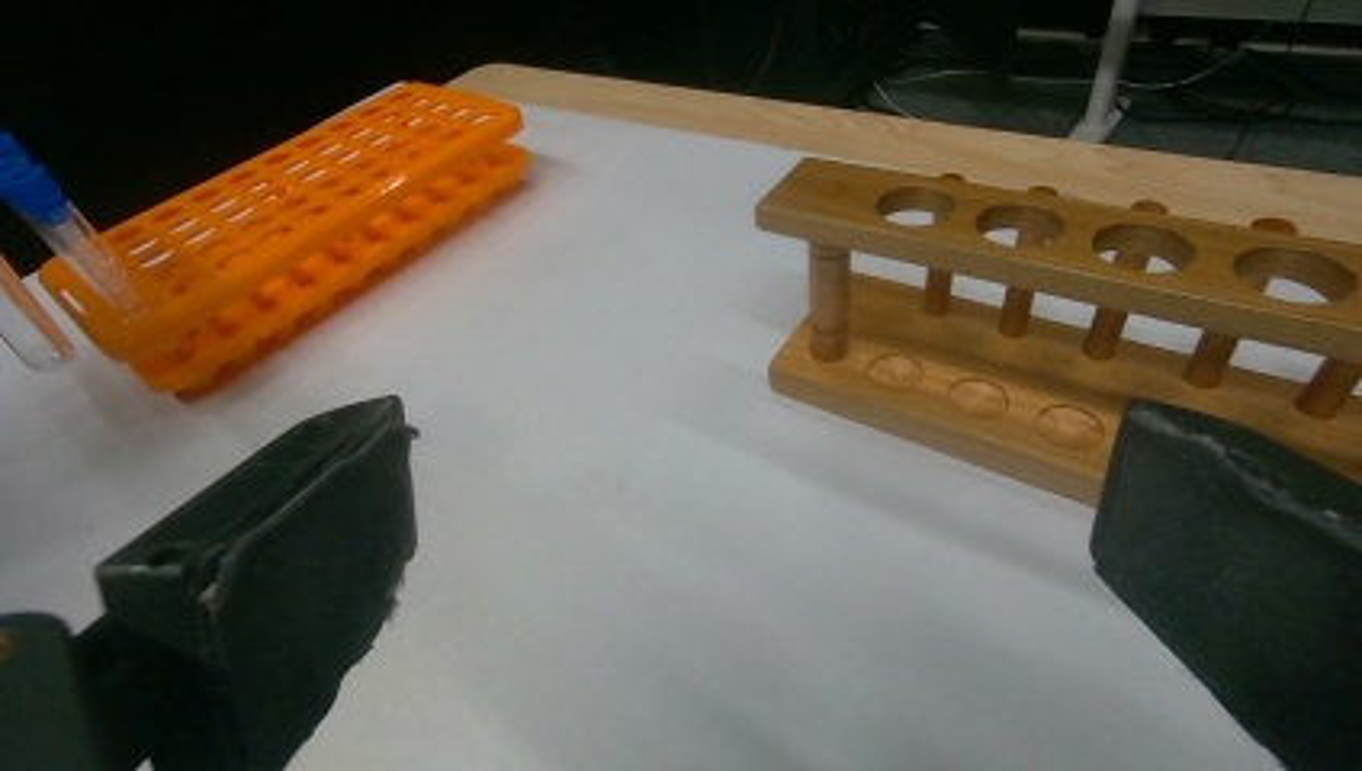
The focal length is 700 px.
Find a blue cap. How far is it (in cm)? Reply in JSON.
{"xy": [36, 191], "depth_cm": 26.7}
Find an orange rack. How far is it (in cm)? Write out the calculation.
Location: (248, 258)
Edge pixels: (95, 341), (519, 127)
Size in pixels = √((519 − 95)² + (341 − 127)²) = 475 px
Actual size ≈ 23.4 cm
Distance = focal length × actual size / size in pixels = 700 × 23.4 / 475 = 34.5 cm
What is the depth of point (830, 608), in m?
0.213
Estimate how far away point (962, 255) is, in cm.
19.1
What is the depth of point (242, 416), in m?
0.326
